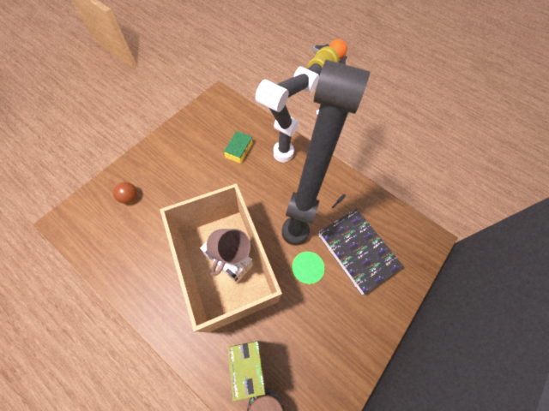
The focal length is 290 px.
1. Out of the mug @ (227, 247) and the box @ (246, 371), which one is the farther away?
mug
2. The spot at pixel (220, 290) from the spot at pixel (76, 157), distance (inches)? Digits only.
63
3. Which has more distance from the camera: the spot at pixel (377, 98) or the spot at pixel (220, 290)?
spot at pixel (377, 98)
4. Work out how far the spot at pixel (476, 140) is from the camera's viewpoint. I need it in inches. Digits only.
79
